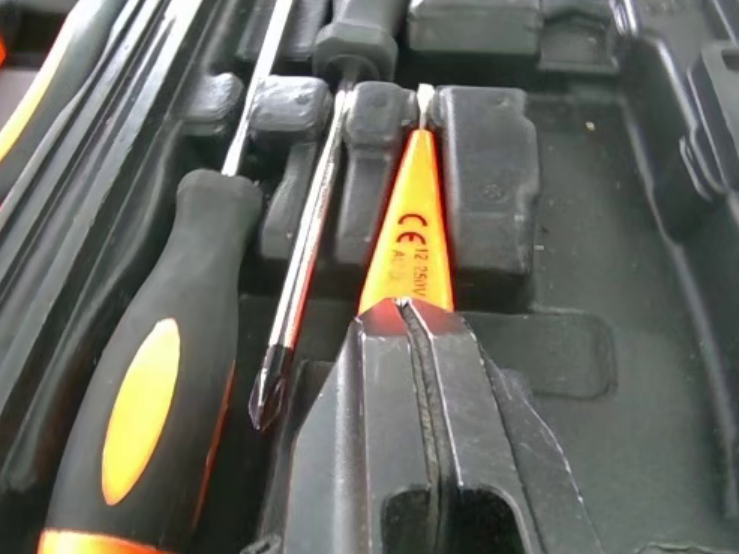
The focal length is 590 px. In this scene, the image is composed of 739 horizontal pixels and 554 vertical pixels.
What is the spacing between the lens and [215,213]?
118 millimetres

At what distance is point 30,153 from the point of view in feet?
0.421

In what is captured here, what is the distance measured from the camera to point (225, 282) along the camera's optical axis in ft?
0.363

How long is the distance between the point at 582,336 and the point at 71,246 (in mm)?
101

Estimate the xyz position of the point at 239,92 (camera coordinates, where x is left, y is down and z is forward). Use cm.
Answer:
(3.2, -4.5, 14.5)

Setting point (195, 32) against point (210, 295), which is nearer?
point (210, 295)

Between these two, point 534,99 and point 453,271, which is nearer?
point 453,271

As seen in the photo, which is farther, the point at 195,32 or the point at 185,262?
the point at 195,32

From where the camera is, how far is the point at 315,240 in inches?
4.65

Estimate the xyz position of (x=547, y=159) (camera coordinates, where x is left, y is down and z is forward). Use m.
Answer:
(-0.044, -0.029, 0.150)

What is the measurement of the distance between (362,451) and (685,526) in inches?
2.74

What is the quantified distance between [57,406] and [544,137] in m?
0.126

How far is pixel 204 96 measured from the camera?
0.143 meters

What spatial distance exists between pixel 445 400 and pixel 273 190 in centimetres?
7.7

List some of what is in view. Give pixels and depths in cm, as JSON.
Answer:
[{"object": "thin red screwdriver", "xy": [400, 228], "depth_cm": 11.8}, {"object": "black-and-orange screwdriver", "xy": [153, 437], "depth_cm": 9.0}]

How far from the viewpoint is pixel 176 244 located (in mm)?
114

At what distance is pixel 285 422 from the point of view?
0.102m

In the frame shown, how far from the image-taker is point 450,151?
127 millimetres
